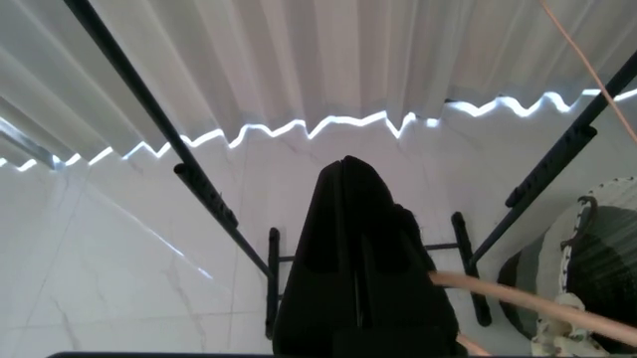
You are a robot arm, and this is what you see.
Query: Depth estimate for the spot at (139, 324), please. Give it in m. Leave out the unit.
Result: 1.16
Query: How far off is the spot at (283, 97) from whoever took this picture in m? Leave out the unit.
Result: 1.41
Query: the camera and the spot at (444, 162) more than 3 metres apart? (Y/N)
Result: N
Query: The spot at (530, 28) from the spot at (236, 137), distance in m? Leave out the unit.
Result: 1.27
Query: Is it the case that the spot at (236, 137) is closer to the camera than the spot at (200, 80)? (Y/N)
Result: N
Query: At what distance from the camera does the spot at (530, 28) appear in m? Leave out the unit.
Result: 1.16
